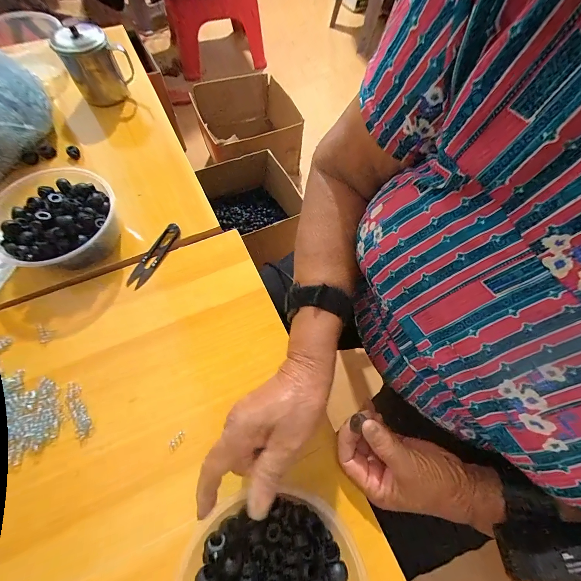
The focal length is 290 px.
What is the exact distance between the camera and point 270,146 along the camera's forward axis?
2.994 feet

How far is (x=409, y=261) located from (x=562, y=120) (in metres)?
0.11

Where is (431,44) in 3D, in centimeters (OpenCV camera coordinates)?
(8.2, -14.3, 16.7)

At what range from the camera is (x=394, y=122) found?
8.07 inches

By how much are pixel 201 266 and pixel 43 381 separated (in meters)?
0.21

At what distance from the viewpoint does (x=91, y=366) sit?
320 millimetres

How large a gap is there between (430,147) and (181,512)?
0.38 meters

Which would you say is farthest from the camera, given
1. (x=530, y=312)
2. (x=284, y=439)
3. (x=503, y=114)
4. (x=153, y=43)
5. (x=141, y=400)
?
(x=153, y=43)

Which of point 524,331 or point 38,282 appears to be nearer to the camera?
point 524,331

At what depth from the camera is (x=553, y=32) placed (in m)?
0.12

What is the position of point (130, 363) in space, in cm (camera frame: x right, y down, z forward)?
(-18.2, 8.3, 32.4)

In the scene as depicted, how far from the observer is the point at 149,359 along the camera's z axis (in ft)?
1.08

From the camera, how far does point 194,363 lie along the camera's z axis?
1.084 feet

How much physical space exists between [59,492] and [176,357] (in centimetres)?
15.7

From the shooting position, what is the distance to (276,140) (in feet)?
2.95

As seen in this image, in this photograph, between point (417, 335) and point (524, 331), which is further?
point (417, 335)

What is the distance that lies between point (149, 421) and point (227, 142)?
0.79m

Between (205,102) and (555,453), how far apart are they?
1.18 metres

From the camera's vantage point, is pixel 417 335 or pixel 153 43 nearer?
pixel 417 335

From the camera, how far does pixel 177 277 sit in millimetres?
371

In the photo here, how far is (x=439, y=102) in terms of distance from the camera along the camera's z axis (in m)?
0.18

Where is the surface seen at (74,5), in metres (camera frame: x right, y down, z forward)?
(-0.966, -1.276, 1.279)

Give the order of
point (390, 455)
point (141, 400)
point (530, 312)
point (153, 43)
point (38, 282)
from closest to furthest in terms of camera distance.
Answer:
1. point (530, 312)
2. point (390, 455)
3. point (141, 400)
4. point (38, 282)
5. point (153, 43)
